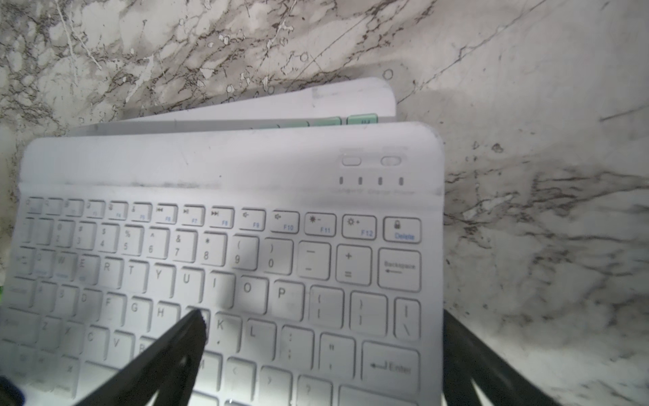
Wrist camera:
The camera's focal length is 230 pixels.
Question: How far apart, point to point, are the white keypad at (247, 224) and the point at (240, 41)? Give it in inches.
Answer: Approximately 5.3 in.

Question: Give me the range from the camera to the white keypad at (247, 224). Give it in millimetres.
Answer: Approximately 110 mm.

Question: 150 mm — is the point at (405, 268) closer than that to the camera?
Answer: Yes.

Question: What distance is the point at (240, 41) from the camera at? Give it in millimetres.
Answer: Approximately 168 mm.

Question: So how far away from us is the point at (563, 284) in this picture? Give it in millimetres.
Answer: Approximately 108 mm.

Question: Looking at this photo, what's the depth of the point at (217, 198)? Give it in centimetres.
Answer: Approximately 11.6 cm.

